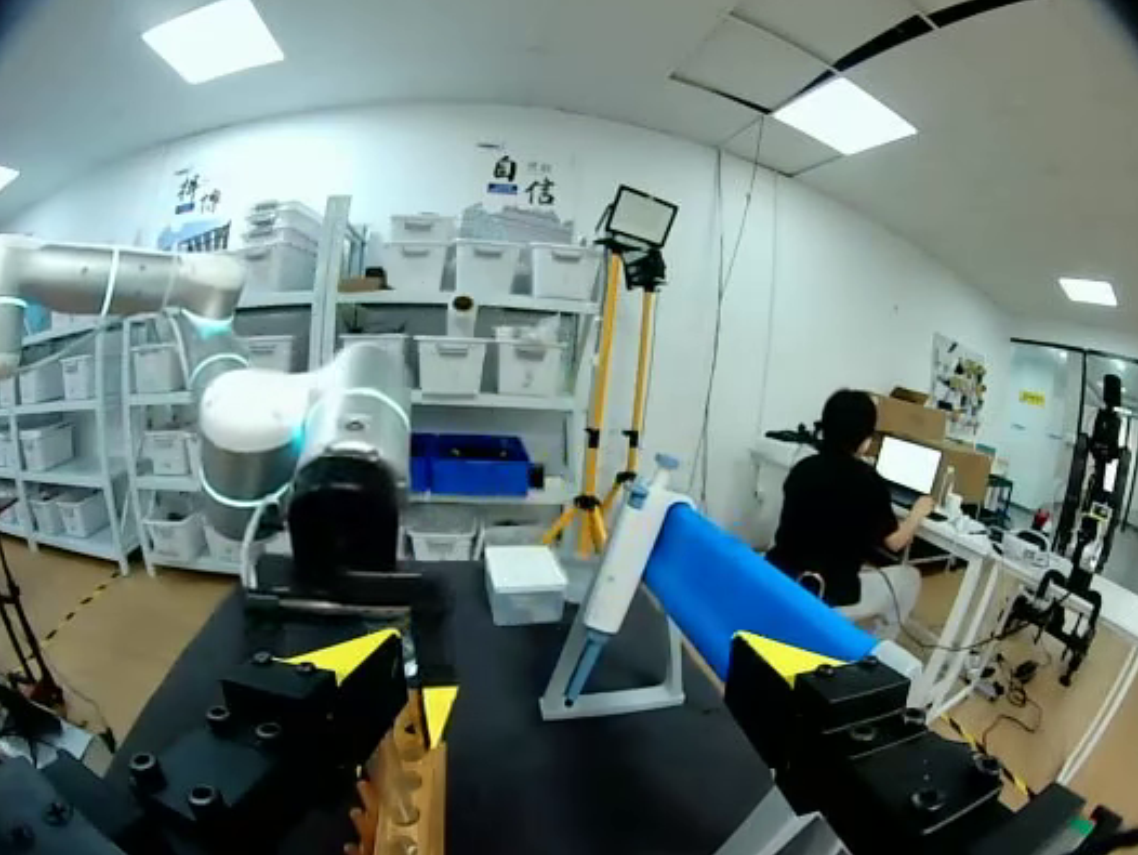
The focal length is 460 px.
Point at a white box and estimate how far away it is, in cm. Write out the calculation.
Position in the image: (524, 572)
Opposite edges: (487, 588), (566, 581)
Apparent span = √((566 − 487)² + (588 − 581)²) = 79 px
Physical span ≈ 11.1 cm
Depth = focal length × physical span ÷ apparent span = 460 × 11.1 ÷ 79 = 64.6 cm
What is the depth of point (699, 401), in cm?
262.1
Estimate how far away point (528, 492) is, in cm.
200.7
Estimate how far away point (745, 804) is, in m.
0.322
